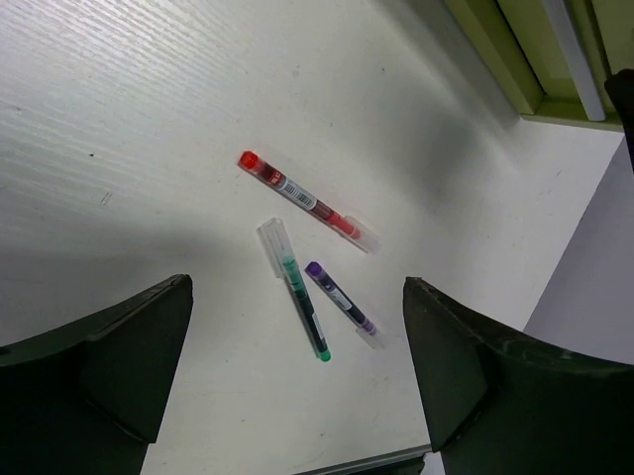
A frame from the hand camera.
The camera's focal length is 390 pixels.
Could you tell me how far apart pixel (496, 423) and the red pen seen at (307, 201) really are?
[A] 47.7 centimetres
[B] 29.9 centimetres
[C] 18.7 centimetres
C
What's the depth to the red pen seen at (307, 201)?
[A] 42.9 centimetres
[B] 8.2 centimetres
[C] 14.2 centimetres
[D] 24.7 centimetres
D
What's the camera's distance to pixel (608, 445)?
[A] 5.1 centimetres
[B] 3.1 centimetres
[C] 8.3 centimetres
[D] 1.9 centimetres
A
